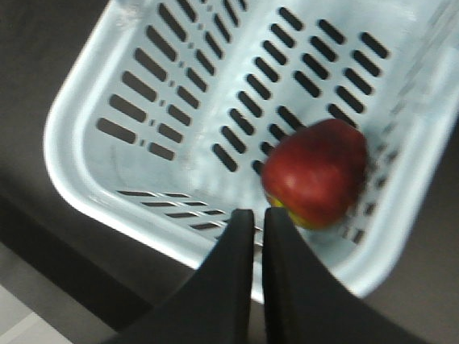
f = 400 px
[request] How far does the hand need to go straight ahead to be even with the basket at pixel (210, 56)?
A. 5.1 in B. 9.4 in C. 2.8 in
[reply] B
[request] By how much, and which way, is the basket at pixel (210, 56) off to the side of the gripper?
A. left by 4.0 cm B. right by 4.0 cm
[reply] A
